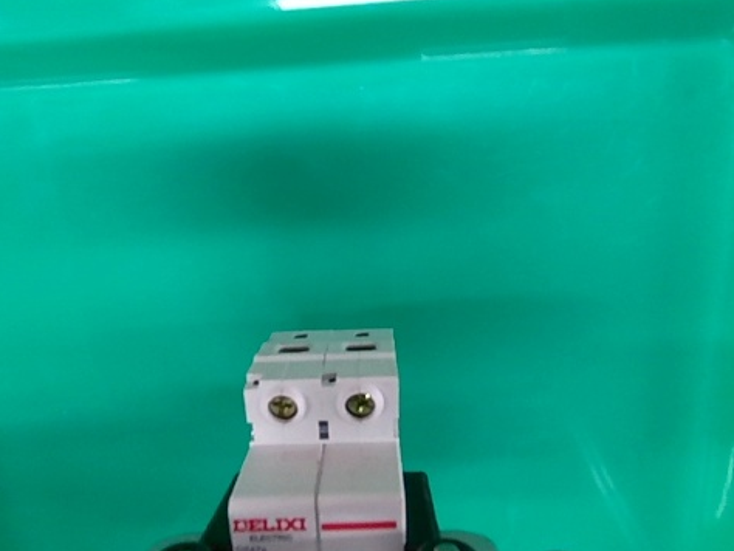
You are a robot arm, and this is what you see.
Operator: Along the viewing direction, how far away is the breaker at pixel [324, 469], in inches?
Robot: 5.3 inches
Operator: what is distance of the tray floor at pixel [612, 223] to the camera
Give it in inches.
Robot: 7.6 inches
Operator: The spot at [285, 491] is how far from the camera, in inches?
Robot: 5.0 inches
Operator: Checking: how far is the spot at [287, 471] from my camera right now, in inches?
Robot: 5.3 inches
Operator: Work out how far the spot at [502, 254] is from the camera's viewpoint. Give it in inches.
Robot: 7.8 inches
